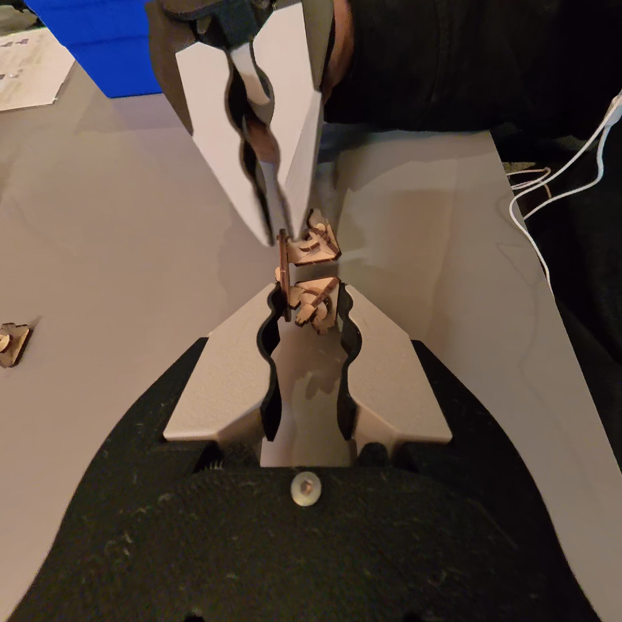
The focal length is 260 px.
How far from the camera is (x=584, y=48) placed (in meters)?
0.188

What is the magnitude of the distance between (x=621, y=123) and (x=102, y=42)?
0.437m

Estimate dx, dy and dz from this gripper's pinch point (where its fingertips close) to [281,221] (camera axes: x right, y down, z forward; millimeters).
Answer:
(-24, -59, 61)

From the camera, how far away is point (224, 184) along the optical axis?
0.124m

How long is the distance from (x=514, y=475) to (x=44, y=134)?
1.591ft

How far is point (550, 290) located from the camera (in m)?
0.172

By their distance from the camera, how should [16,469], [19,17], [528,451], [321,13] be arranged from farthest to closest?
[19,17], [16,469], [528,451], [321,13]

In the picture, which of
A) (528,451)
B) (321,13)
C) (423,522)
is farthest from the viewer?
(528,451)

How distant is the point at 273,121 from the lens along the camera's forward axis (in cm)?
11.8

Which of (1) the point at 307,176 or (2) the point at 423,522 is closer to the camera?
(2) the point at 423,522

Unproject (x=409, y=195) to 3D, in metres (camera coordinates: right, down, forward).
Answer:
(0.081, -0.094, 0.214)

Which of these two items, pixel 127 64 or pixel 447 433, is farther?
pixel 127 64

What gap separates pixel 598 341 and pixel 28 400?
36.2 centimetres

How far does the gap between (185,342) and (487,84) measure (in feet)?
0.980

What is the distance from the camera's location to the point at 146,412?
0.068m

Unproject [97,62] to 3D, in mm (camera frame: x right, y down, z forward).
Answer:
(-228, -264, 278)

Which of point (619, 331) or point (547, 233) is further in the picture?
point (547, 233)

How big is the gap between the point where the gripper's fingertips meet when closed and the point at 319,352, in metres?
0.046

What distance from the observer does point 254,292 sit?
0.193 metres

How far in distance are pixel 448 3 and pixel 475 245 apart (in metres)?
0.162

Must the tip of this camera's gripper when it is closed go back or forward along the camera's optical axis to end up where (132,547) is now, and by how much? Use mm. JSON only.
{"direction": "back", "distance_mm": 110}

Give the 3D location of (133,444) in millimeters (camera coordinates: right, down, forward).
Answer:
(-41, 31, 61)

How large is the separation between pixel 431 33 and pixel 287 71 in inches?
5.69

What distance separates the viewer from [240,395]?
0.239ft

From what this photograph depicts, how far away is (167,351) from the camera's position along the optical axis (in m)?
0.181

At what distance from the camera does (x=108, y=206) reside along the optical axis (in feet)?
0.797

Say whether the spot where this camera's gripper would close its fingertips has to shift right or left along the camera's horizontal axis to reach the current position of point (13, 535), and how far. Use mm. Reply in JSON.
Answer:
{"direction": "left", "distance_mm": 167}
